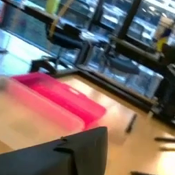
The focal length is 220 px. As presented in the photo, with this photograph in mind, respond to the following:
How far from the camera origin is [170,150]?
55.8 centimetres

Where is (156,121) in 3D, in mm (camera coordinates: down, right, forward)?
(112, 229, 715)

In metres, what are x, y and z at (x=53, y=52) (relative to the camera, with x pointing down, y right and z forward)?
(-0.479, -0.456, 3.172)

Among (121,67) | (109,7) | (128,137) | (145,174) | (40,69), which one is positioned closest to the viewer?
(145,174)

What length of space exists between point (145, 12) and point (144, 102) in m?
2.35

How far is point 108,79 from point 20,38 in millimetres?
2830

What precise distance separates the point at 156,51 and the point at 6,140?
1.08 m

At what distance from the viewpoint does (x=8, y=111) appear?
44.9cm

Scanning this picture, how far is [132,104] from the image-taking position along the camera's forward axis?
77.2 centimetres

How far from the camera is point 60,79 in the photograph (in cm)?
73.1

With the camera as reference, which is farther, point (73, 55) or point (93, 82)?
point (73, 55)

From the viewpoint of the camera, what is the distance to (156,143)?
0.57 metres

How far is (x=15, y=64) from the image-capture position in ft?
9.02

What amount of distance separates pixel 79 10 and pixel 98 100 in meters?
2.79

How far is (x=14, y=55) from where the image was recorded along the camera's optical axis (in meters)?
2.97

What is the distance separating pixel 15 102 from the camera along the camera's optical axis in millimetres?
486

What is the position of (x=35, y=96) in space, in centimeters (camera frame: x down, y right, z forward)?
(1.9, -10.8, 48.8)

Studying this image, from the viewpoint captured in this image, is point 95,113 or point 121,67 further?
point 121,67

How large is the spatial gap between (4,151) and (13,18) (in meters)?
3.37

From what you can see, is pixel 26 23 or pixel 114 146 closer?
pixel 114 146

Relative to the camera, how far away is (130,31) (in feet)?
3.91

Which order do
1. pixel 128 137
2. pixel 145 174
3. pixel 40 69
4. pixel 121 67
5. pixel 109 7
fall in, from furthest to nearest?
pixel 109 7, pixel 121 67, pixel 40 69, pixel 128 137, pixel 145 174

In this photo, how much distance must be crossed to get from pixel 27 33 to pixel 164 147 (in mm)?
3155
